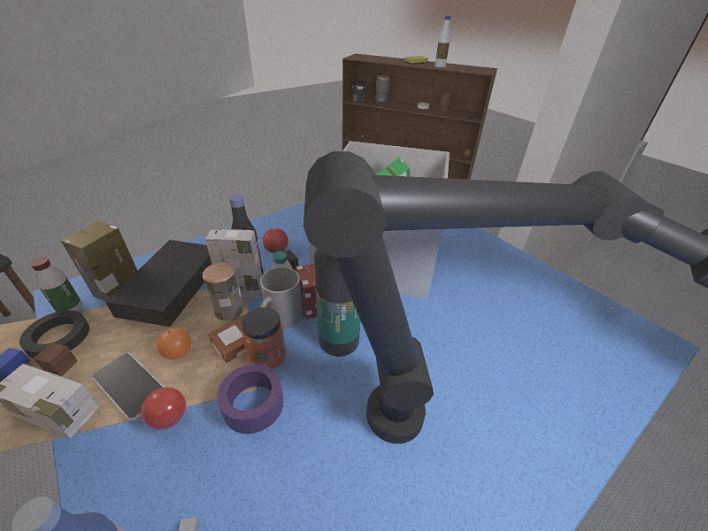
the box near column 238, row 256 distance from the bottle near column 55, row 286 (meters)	0.387
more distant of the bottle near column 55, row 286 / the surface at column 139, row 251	surface at column 139, row 251
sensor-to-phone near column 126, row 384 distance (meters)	0.680
